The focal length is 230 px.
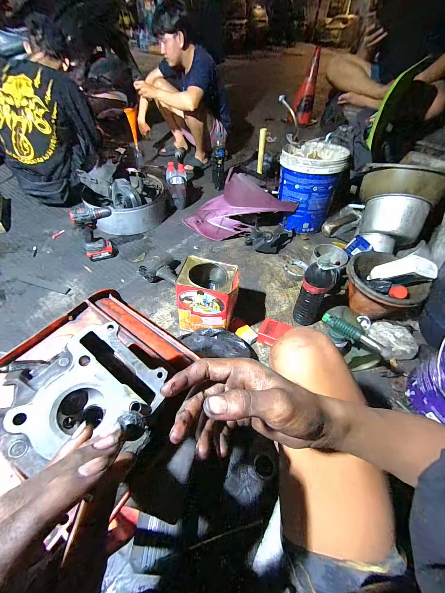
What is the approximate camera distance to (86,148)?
1.28m

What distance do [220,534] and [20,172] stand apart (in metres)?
1.65

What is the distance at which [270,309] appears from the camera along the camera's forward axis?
36.51 inches

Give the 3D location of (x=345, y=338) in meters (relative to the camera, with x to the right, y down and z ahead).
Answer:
(0.334, 0.115, 0.636)

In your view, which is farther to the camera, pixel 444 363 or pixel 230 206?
pixel 230 206

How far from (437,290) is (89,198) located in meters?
1.64

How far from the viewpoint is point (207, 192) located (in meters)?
1.59

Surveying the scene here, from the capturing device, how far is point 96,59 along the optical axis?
1.52 m

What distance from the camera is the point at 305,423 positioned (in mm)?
191

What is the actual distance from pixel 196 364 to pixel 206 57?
2.00 metres

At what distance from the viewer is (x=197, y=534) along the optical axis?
0.51 meters

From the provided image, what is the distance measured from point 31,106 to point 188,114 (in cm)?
85.3

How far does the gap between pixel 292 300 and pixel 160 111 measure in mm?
1758

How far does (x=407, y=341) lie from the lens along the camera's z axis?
760mm

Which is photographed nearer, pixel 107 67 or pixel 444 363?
pixel 444 363

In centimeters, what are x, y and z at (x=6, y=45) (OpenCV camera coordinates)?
(-121.5, -140.8, 131.5)

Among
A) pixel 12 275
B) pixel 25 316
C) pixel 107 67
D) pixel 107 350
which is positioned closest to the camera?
pixel 107 350

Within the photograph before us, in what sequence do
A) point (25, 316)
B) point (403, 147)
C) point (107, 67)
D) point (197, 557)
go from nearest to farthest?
point (197, 557) → point (25, 316) → point (403, 147) → point (107, 67)

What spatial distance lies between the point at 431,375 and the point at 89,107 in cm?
190.6

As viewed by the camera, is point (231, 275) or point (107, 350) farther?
point (231, 275)

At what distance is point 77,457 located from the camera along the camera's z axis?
0.429 ft

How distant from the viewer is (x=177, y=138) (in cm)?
186.2

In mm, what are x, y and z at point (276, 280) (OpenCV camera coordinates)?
(236, -71, 1031)
